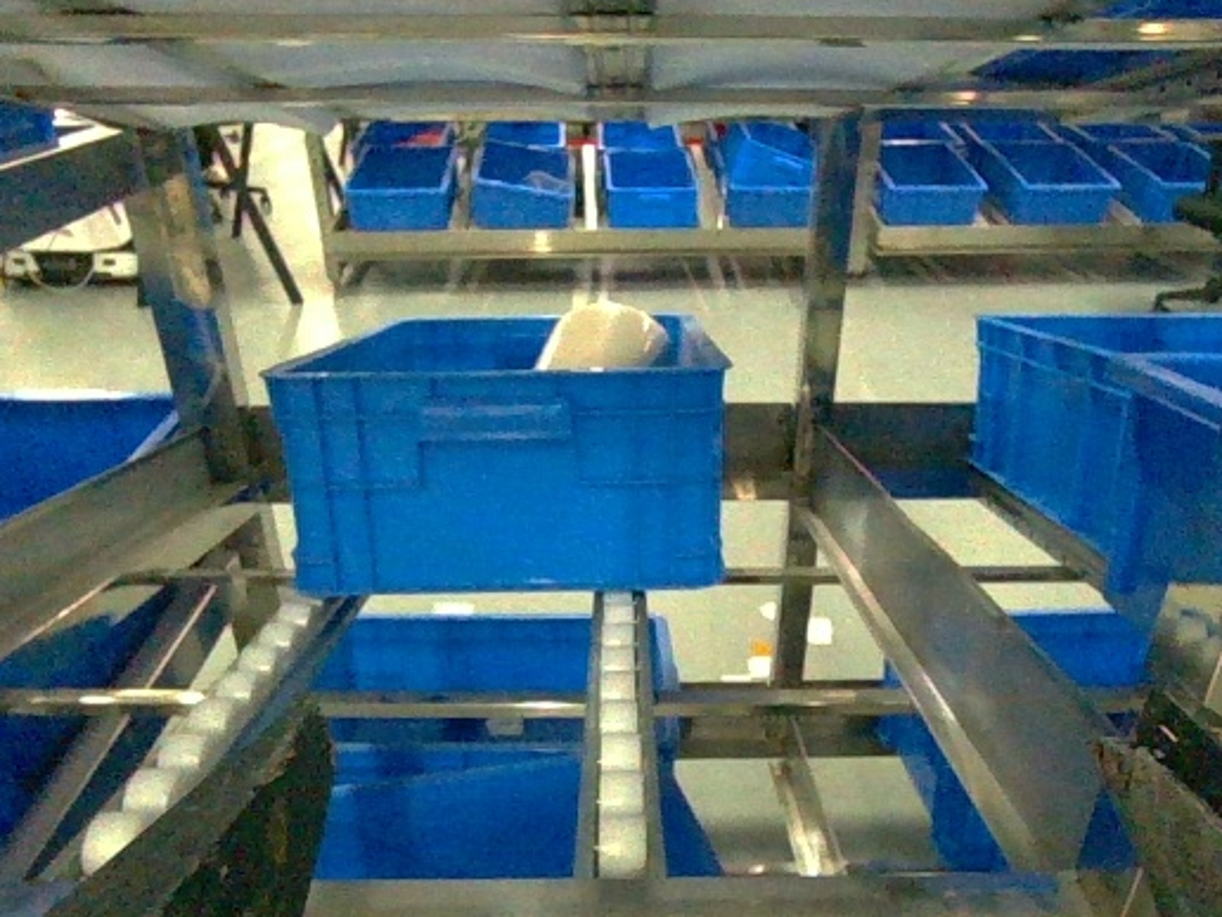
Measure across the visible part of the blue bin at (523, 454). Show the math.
True span ≈ 30.0 cm
Endpoints: (286, 458), (719, 451)
Span in the image = sqrt((719 - 286)^2 + (458 - 451)^2) = 433 px
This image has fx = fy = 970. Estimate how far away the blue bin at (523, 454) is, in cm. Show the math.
Depth = focal length * true span / span in the image = 970 * 30.0 / 433 = 67.2 cm
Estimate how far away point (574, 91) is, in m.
0.664
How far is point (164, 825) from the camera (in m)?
0.079
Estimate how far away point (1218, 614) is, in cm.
31.8
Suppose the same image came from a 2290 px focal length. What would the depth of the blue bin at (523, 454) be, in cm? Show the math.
Depth = focal length * true span / span in the image = 2290 * 30.0 / 433 = 158.7 cm
